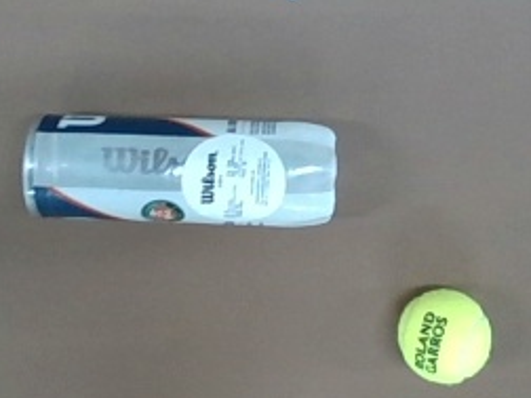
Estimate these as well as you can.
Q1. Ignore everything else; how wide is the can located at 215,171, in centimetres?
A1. About 7.1 cm across.

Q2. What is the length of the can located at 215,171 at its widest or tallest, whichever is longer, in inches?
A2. Best guess, 8.3 in.

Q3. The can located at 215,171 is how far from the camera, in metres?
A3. It's roughly 0.547 m from the lens.

